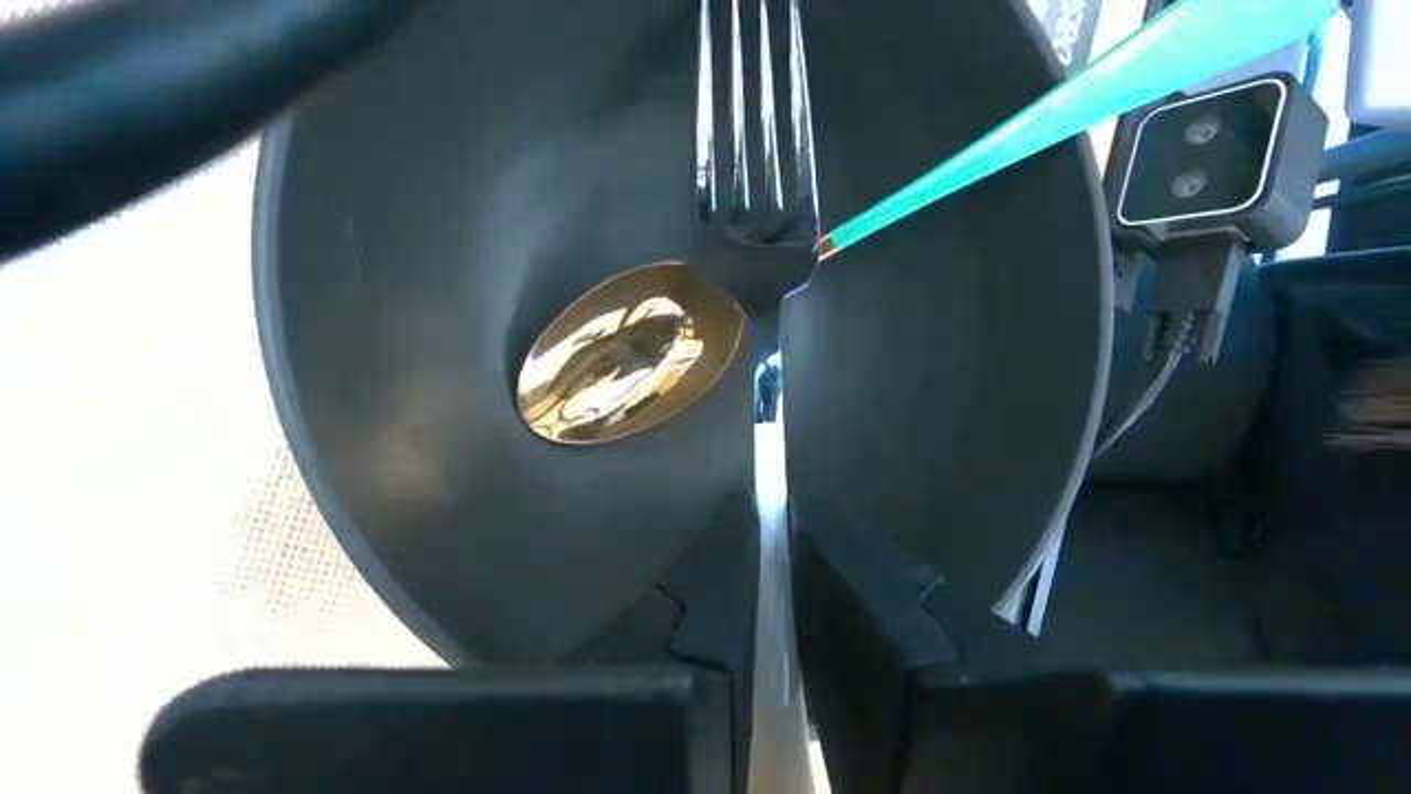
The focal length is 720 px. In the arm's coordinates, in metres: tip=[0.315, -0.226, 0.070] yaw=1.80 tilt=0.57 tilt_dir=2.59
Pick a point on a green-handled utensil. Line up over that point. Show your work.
Green-handled utensil: pixel (1129, 80)
Where the gripper would land: (639, 496)
Offset right in the image ≈ 0.082 m
Offset up in the image ≈ 0.086 m
Image right, in the arm's axes = (cos(yaw), sin(yaw)) = (cos(1.80), sin(1.80)) = (-0.227, 0.974)
Image up, in the arm's axes = (-sin(yaw), cos(yaw)) = (-0.974, -0.227)
Move = offset right × image right + offset up × image up = 0.082 × (-0.227, 0.974) + 0.086 × (-0.974, -0.227) = (-0.102, 0.060) m
Goal = tip + move = (0.315, -0.226) + (-0.102, 0.060) = (0.213, -0.166) m
Distance to move = √((-0.102)² + 0.060²) = 0.118 m
Lined up to begin with (within 0.02 m)? 0.118 ≥ 0.02, so no
